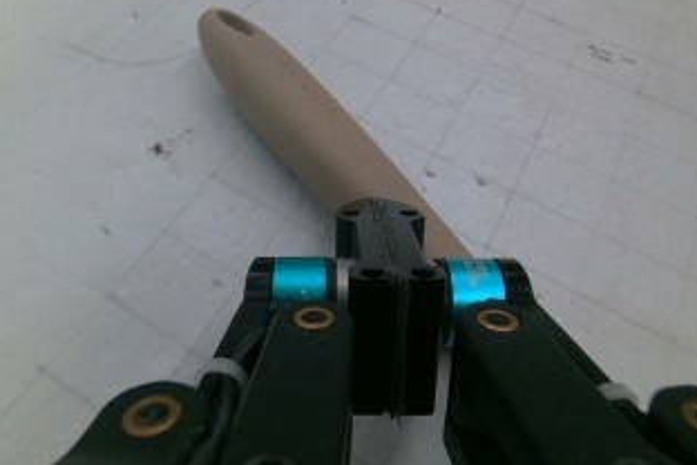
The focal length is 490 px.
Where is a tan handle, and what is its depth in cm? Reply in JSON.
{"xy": [302, 124], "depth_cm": 11.2}
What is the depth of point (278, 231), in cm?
12.3
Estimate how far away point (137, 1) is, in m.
0.165
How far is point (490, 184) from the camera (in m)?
0.134
